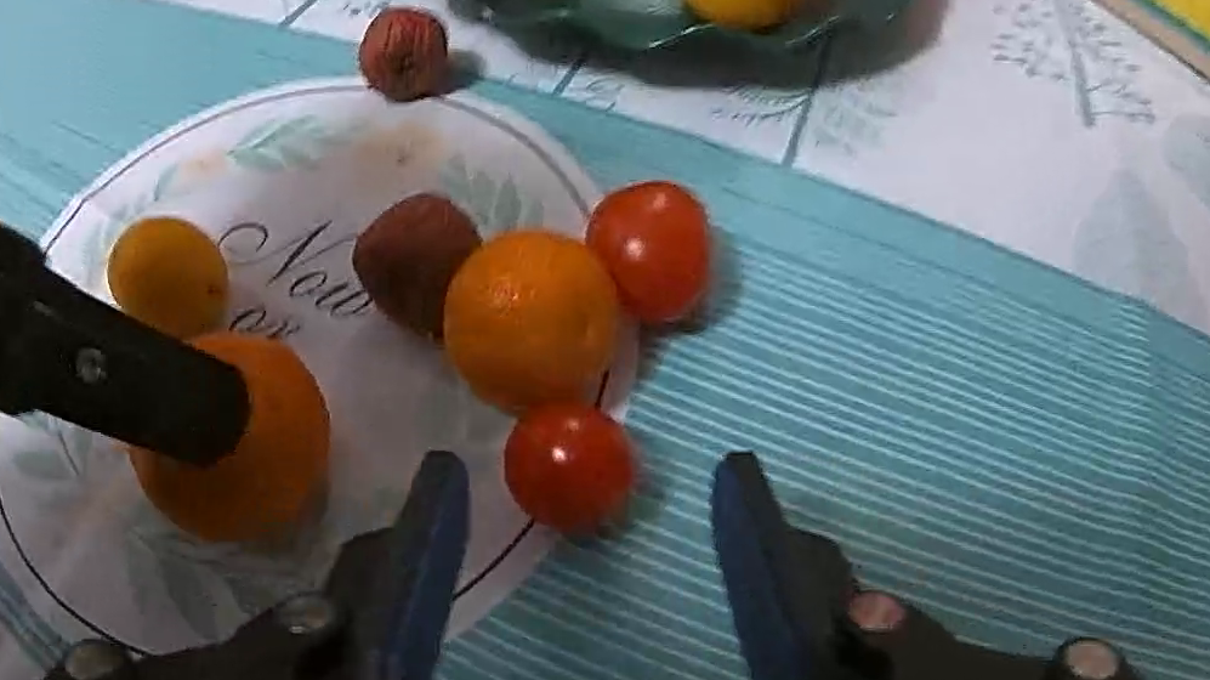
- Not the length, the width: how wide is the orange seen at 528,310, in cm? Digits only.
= 3.8
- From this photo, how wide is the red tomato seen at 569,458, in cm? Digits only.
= 2.7
